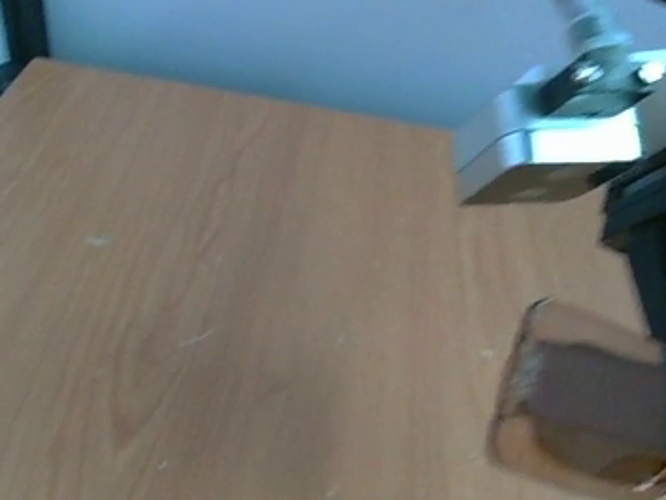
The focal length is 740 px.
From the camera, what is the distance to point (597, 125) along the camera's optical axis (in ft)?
0.663

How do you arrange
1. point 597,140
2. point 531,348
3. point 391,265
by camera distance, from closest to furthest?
1. point 531,348
2. point 597,140
3. point 391,265

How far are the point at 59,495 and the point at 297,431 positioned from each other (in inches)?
4.86

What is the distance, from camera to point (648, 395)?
0.166 m

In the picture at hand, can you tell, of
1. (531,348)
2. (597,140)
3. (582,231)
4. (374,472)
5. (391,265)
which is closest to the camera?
(531,348)

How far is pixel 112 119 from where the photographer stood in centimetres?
57.1

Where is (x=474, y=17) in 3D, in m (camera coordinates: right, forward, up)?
(0.115, 0.624, 0.189)

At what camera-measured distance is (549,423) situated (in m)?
0.168

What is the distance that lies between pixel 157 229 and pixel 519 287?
244 mm

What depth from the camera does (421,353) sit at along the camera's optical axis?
0.441 m

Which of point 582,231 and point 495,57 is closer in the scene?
point 582,231

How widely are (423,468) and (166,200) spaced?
10.01 inches

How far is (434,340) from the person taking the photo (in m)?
0.450

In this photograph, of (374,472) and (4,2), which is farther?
(4,2)

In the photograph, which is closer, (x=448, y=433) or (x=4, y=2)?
(x=448, y=433)

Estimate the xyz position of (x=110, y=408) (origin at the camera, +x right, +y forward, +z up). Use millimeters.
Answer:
(-117, 379, -84)

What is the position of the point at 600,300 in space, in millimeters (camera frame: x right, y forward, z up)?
(178, 499, -35)

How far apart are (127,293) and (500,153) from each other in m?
0.295

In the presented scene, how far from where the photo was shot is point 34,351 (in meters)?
0.398

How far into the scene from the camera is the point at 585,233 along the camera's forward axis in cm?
55.2

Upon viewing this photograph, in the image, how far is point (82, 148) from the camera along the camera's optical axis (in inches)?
21.23

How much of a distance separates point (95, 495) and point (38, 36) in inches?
18.56

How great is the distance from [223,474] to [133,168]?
257 millimetres
